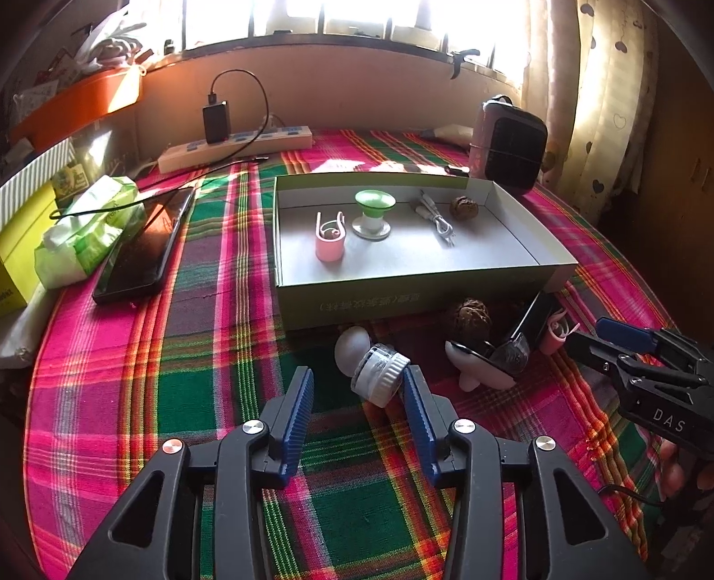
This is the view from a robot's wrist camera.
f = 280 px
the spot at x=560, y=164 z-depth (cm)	42.5
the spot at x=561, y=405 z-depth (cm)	13.1
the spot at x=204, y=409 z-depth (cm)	11.8
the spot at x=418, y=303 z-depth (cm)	16.4
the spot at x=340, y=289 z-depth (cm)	14.1
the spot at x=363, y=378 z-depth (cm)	11.8
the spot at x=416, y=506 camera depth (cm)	9.5
